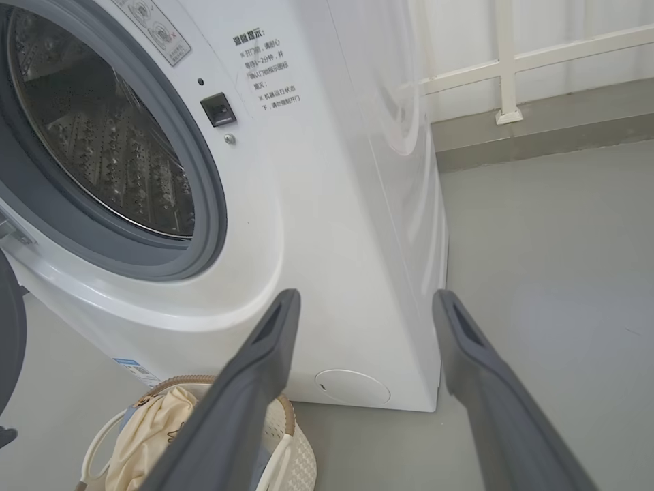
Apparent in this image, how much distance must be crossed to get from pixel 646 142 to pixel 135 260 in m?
1.073

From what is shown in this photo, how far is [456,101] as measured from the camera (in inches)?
36.13

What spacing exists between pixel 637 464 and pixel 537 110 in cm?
86.5

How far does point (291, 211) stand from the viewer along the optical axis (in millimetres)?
267

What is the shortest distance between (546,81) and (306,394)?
1.012 m

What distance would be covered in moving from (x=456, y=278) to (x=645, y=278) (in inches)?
11.32

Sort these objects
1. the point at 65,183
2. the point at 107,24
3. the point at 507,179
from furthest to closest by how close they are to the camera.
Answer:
the point at 507,179
the point at 65,183
the point at 107,24

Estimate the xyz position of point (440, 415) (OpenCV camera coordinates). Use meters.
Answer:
(0.152, 0.227, 0.435)

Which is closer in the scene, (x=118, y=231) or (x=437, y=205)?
(x=118, y=231)

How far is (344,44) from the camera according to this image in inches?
8.73

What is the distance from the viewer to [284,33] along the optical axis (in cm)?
18.6

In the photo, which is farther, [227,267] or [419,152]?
[419,152]

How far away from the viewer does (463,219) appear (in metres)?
0.746

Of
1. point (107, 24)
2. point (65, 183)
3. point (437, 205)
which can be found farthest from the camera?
point (437, 205)

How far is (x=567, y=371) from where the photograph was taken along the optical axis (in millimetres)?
412

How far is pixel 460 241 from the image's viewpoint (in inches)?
27.17

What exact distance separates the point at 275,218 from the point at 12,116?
34.8 cm

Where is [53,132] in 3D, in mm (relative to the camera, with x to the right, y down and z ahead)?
(-348, -144, 444)

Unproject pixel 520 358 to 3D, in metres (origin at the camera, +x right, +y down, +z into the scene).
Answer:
(0.275, 0.160, 0.451)

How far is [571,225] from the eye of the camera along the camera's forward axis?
2.001 ft

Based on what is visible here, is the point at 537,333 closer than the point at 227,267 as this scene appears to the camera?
No

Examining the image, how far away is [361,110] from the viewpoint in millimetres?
245

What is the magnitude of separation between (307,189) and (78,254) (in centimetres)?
34.9
